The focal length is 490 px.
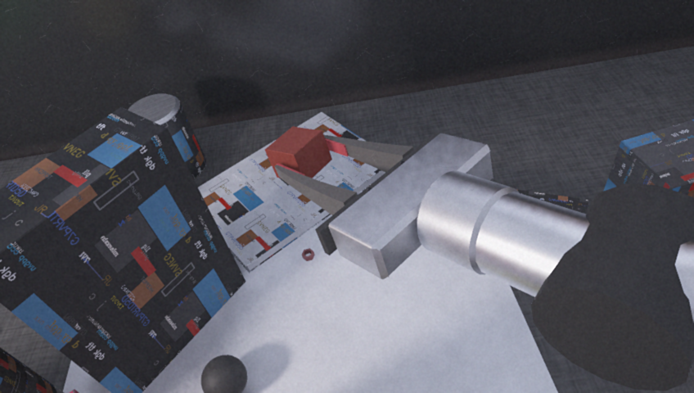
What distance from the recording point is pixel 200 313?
51.3 cm

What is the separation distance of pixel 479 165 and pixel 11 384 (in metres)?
0.405

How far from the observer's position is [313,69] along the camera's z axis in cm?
76.0

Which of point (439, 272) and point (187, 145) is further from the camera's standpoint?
point (187, 145)

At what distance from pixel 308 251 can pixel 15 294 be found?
0.297 meters

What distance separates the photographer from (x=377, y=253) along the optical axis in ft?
0.940

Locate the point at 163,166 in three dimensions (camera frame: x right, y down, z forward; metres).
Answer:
(-0.153, -0.025, 0.407)

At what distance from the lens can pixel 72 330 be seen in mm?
392

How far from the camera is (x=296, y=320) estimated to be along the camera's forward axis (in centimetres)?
51.7

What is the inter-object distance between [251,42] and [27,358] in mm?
491

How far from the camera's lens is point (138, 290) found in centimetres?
43.3

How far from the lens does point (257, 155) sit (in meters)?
0.689

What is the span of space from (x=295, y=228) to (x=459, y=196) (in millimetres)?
335

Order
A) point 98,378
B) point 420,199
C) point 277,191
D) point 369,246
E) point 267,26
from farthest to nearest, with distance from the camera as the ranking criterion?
point 267,26
point 277,191
point 98,378
point 420,199
point 369,246

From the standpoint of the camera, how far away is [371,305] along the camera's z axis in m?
0.516

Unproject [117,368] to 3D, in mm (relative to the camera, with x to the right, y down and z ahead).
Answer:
(-210, 158, 446)

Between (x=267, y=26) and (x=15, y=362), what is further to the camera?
(x=267, y=26)
